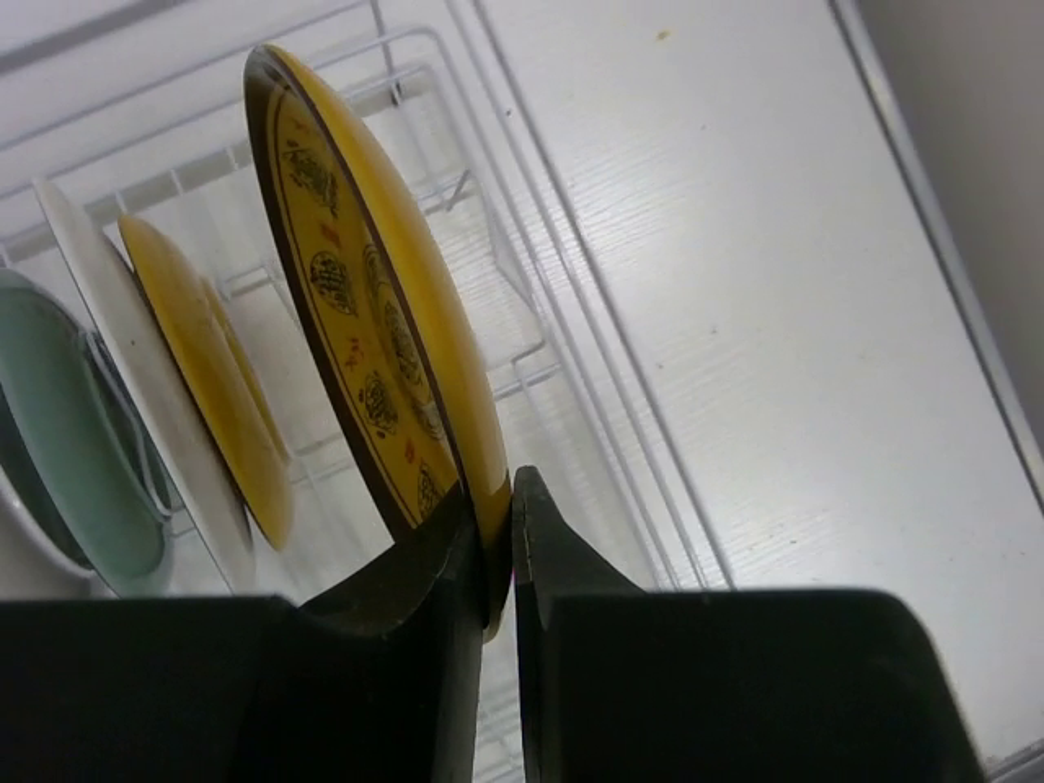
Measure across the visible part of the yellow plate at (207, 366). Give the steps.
Real size ≈ 12.9 cm
Edges: (140, 219), (288, 533)
Size in pixels = √((288 − 140)² + (533 − 219)²) = 347 px
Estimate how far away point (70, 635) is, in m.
0.033
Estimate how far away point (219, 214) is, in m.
0.340
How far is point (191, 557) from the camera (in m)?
0.348
